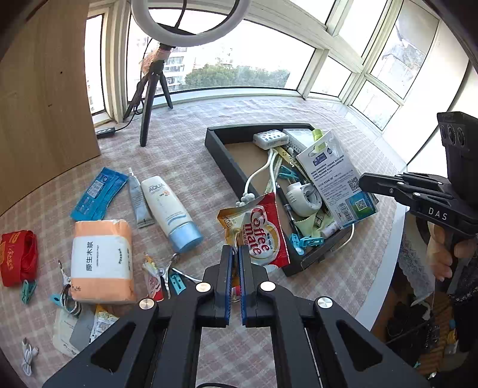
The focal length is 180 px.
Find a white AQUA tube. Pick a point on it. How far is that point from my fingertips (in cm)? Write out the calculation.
Where the fingertips would meet: pixel (235, 250), depth ≈ 13.1 cm
White AQUA tube: pixel (167, 206), depth ≈ 25.6 cm
Ahead = object depth − fingertip depth = 25.6 − 13.1 = 12.5 cm
Right of the fingertips ≈ -10.0 cm
Down from the fingertips ≈ -2.9 cm
Total distance = √(ahead² + right² + down²) = √(12.5² + (-10.0)² + (-2.9)²) = 16.3 cm
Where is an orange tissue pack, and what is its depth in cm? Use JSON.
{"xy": [102, 263], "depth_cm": 16.5}
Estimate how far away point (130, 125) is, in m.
0.382
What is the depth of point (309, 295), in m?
0.255
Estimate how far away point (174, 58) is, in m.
0.386
